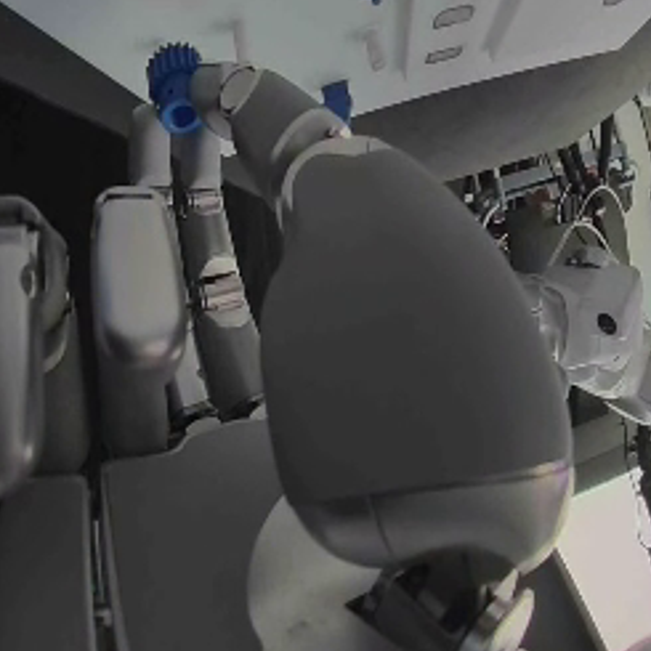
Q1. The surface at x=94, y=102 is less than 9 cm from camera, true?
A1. no

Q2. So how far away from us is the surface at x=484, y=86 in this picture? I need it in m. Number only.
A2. 0.277

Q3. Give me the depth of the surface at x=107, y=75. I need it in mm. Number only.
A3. 145

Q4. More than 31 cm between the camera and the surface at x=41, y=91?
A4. no

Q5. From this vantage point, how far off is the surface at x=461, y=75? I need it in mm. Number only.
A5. 231

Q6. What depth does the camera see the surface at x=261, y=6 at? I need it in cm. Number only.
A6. 12.6

